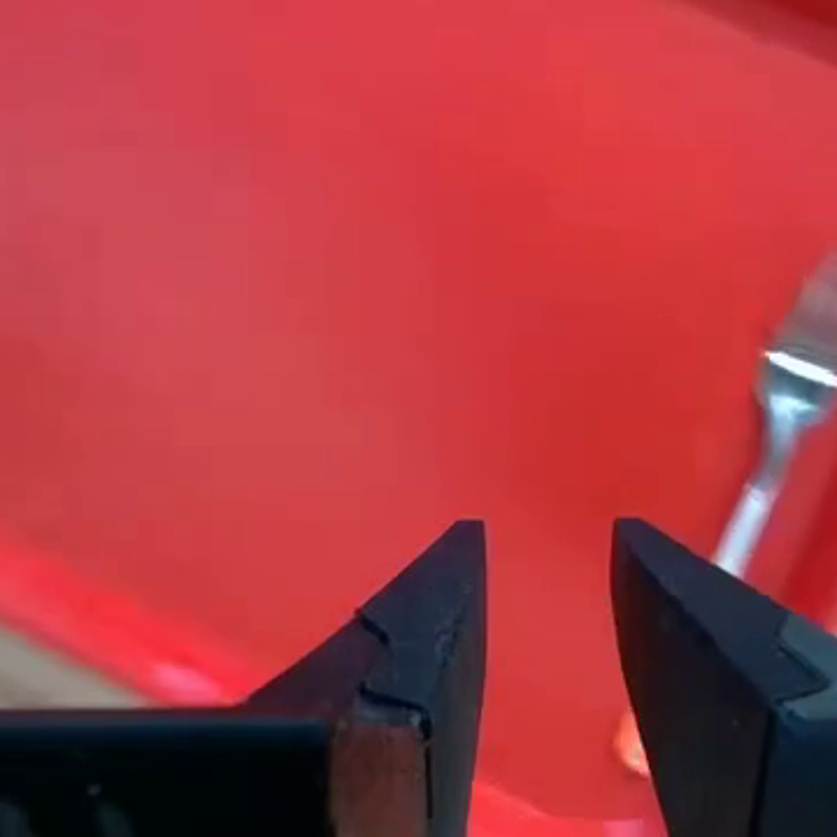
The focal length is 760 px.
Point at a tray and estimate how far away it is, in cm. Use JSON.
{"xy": [242, 287], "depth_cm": 30.3}
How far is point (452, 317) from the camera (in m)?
0.294
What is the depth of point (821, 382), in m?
0.274
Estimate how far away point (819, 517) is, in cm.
27.4
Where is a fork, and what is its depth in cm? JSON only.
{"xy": [831, 324], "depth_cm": 27.4}
